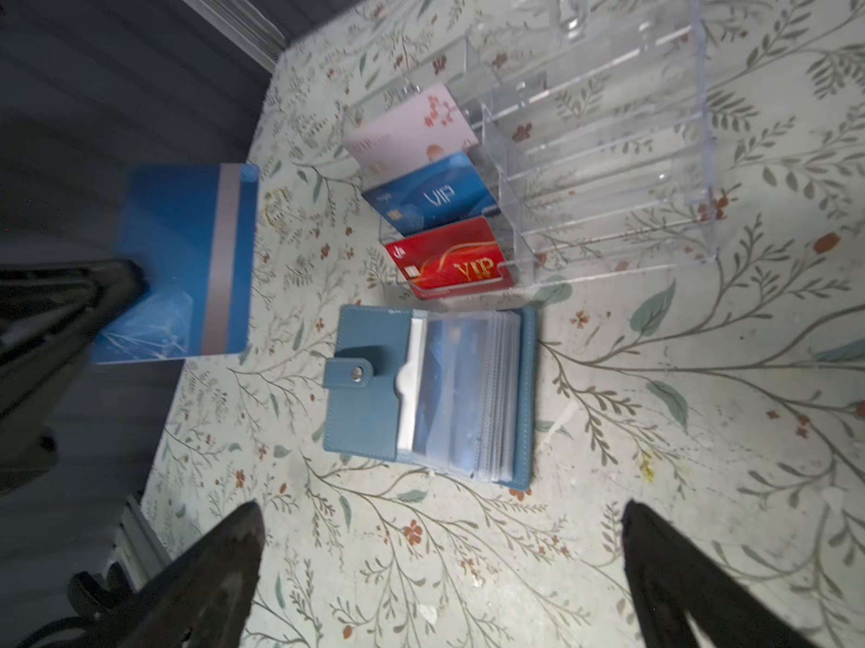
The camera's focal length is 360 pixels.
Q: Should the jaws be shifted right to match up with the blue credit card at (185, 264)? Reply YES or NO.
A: NO.
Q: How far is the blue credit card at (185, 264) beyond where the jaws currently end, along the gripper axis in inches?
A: 3.3 inches.
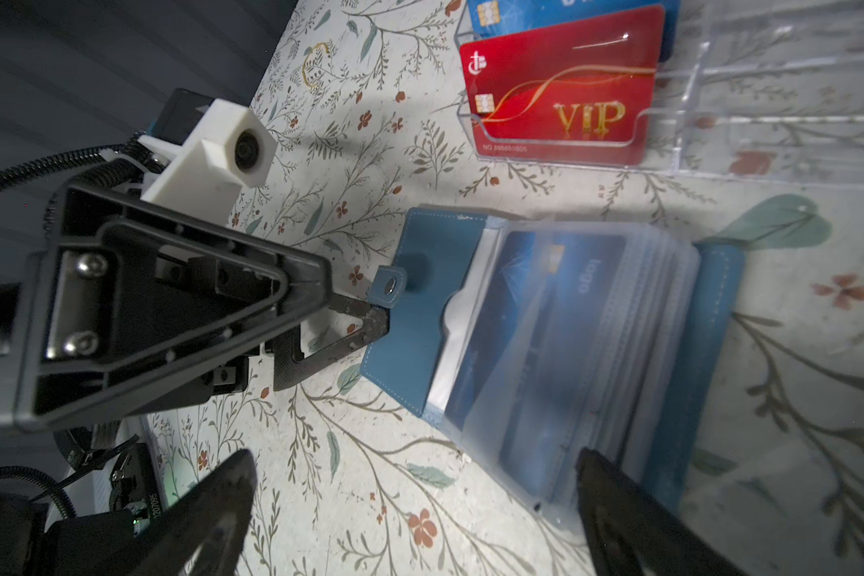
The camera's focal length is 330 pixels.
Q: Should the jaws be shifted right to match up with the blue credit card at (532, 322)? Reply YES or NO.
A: YES.
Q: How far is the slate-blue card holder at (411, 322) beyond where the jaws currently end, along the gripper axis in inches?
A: 3.2 inches.
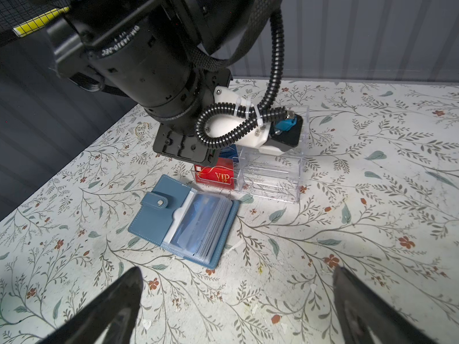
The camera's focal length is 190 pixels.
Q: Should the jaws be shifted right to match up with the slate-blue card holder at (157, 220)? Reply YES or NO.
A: NO.
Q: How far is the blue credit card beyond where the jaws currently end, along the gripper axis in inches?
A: 6.6 inches.
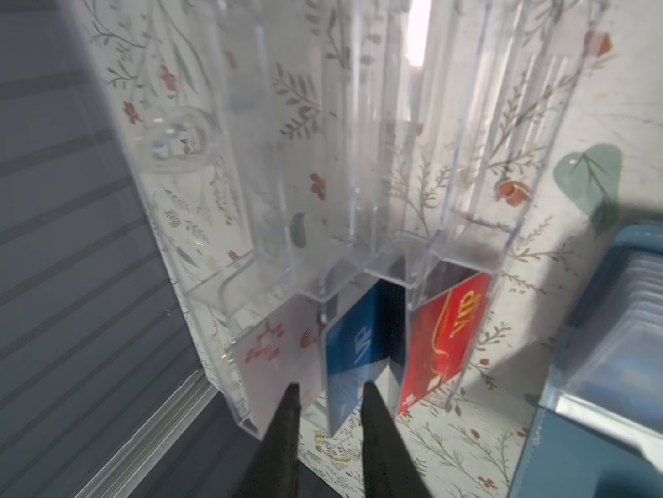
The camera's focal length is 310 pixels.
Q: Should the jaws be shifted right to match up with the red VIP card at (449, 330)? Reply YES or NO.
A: YES.
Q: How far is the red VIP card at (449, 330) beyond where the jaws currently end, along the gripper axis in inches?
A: 1.9 inches.
